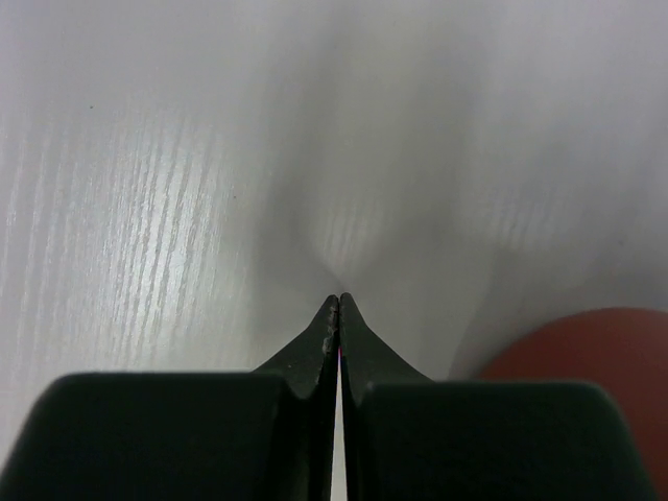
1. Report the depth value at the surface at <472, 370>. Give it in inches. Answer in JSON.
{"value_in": 6.7}
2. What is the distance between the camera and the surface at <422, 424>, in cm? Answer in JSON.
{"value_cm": 3.2}
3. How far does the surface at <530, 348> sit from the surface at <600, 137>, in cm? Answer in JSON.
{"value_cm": 8.6}
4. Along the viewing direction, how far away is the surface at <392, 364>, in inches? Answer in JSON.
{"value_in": 3.3}
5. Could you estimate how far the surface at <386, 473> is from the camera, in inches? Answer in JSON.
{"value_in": 1.2}
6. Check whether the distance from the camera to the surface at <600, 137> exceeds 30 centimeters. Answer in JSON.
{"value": false}
